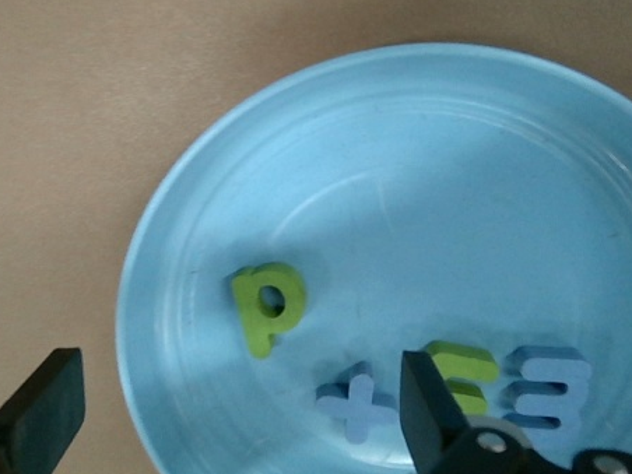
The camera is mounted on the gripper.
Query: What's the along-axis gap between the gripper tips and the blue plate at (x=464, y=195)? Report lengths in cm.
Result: 2.2
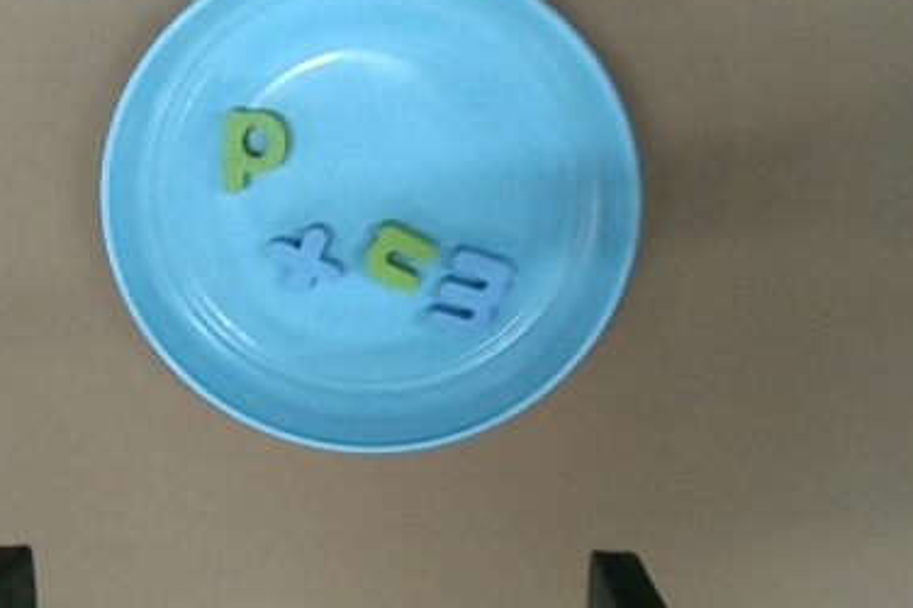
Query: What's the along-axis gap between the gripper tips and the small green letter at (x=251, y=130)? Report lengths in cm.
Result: 20.4
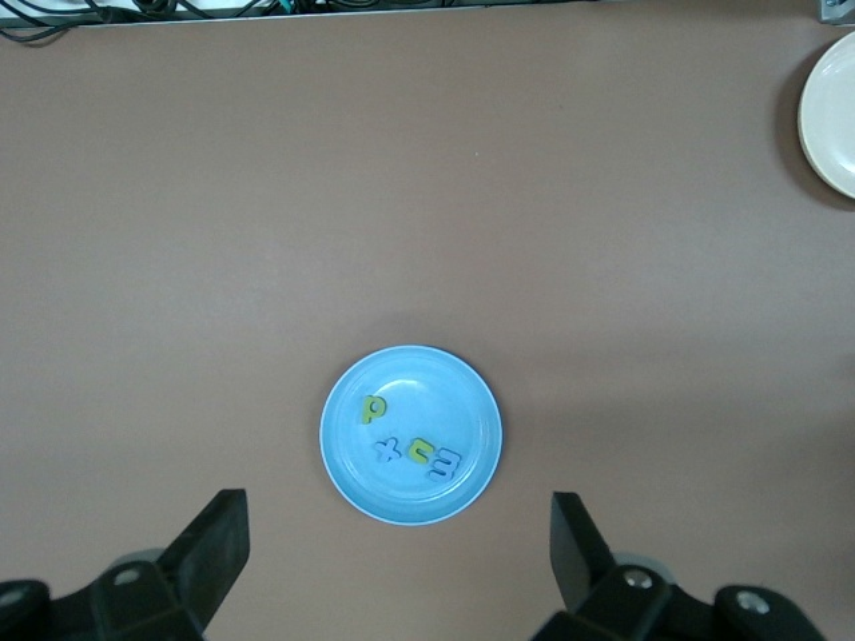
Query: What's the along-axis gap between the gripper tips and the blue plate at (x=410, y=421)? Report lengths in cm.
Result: 41.6
